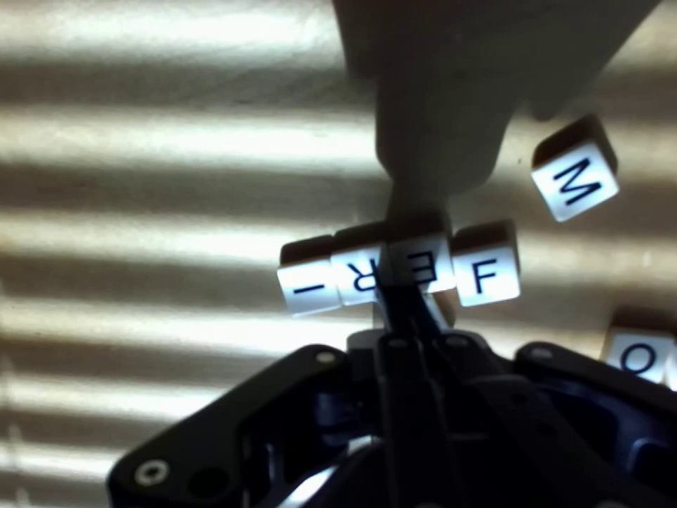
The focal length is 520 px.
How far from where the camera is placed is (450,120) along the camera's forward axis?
0.509 feet

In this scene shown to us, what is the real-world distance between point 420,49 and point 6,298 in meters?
0.17

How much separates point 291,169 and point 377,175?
27 mm

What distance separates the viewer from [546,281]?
17.1 cm

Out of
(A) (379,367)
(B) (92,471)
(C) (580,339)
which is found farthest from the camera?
(B) (92,471)

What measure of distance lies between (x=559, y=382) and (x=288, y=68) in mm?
110

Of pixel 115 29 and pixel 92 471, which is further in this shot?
pixel 92 471

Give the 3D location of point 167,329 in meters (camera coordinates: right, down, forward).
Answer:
(-0.062, 0.027, 0.185)

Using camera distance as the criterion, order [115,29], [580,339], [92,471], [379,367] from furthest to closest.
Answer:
[92,471] > [580,339] > [115,29] > [379,367]

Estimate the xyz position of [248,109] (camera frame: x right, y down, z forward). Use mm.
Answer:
(-28, -44, 157)

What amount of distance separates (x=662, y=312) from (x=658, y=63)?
7.7 centimetres

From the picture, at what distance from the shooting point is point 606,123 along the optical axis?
153 millimetres

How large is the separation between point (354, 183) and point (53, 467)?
6.90 inches

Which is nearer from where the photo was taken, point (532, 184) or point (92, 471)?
point (532, 184)

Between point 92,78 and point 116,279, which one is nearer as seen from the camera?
point 92,78

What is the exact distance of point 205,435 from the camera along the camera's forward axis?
3.67 inches

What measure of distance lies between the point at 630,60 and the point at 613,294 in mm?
71

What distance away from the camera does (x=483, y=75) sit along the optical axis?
0.15 meters

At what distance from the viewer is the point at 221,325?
0.601ft

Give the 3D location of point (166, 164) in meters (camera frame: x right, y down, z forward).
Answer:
(-0.056, -0.029, 0.164)

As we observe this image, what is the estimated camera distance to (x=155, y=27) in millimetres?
150

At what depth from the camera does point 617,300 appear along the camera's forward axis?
17.2 cm

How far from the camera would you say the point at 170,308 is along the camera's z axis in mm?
182
